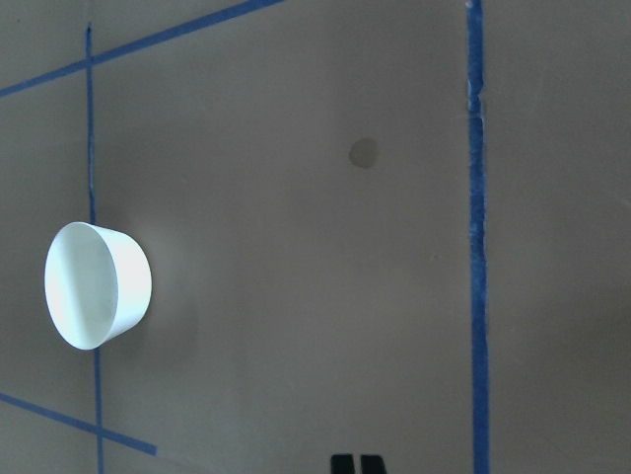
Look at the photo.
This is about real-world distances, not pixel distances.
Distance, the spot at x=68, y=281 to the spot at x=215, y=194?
Roughly 196 millimeters
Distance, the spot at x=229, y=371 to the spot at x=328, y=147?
Roughly 212 millimeters
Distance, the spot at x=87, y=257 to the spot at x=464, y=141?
Roughly 385 millimeters
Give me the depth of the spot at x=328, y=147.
Roughly 343 millimeters
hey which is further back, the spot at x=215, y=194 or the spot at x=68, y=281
The spot at x=68, y=281
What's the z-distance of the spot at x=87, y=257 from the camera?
Roughly 470 millimeters
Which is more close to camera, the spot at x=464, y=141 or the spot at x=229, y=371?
The spot at x=464, y=141
